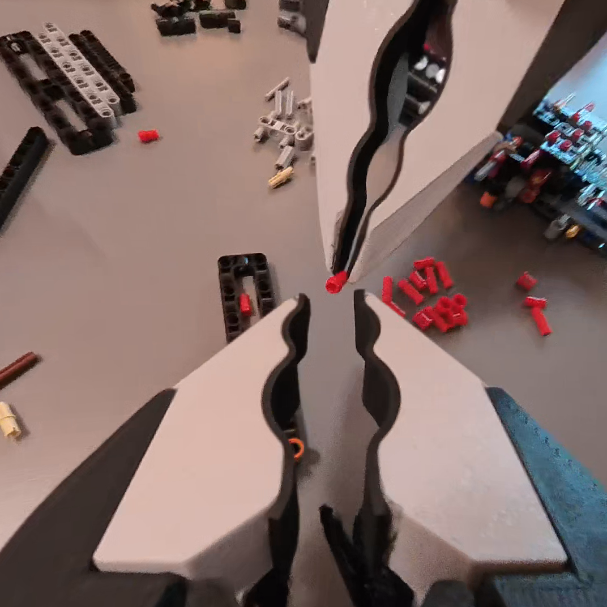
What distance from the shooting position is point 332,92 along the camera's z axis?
0.475ft

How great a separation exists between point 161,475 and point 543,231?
0.851 feet

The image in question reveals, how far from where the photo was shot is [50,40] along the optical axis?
11.96 inches

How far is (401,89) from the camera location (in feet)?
0.598

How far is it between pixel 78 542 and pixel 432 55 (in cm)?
32.3

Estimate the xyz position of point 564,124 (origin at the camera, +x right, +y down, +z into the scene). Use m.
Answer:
(0.150, -0.100, 0.261)

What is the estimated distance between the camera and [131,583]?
0.059 meters

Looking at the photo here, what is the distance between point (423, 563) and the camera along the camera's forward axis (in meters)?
0.062

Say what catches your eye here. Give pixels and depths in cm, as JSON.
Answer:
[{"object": "desk", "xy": [119, 274], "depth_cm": 22.5}, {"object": "part-built model", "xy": [566, 180], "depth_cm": 26.2}]

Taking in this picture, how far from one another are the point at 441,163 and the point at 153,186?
0.563ft

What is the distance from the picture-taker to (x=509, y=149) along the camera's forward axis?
0.834ft

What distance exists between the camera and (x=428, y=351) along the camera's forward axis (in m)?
0.103

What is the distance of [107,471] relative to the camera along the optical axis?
0.076 m

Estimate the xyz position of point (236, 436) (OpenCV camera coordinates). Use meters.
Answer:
(-0.012, 0.025, 0.082)
